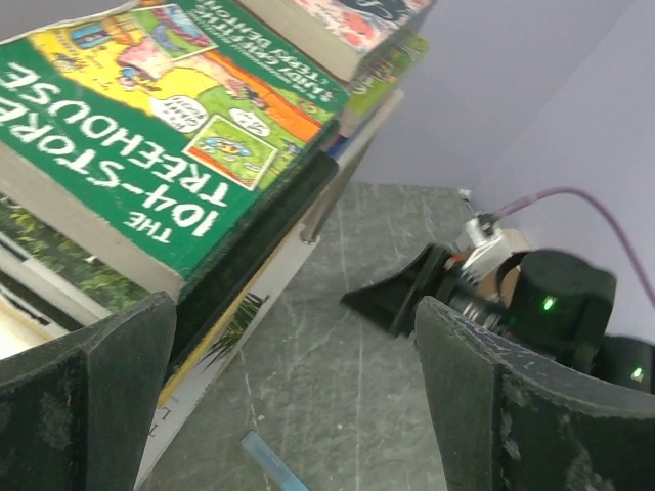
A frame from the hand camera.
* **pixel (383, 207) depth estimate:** 94.3 cm.
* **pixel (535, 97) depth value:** 90.9 cm.
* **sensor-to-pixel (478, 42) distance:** 76.0 cm.
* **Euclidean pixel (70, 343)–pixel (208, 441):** 50.7 cm.
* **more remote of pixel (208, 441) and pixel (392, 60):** Pixel (208, 441).
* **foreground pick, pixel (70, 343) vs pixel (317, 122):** Pixel (70, 343).
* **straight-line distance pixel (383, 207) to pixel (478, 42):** 35.2 cm.
